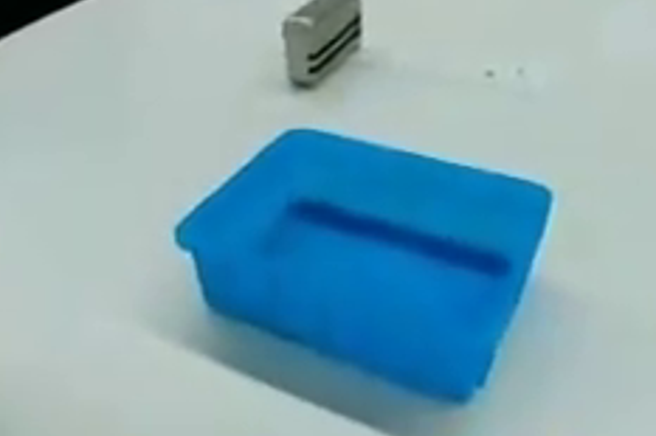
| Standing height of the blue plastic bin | 5 centimetres |
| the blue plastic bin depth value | 33 centimetres |
